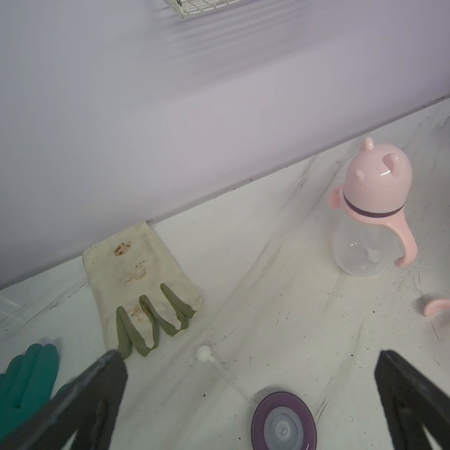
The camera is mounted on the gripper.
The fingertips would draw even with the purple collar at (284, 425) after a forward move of 7.9 cm.
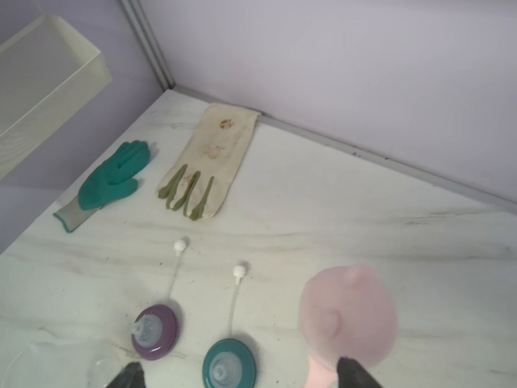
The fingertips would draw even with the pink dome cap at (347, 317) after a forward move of 5.9 cm.
